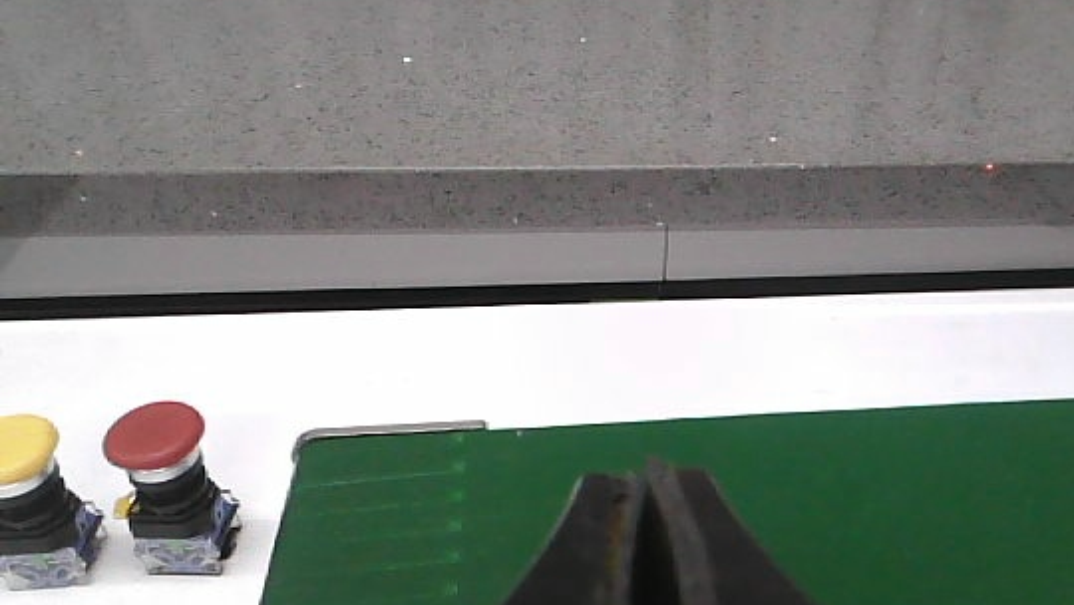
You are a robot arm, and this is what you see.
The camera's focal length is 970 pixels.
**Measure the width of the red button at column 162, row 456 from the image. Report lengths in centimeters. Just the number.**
3.7

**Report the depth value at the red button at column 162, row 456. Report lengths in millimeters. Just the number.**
392

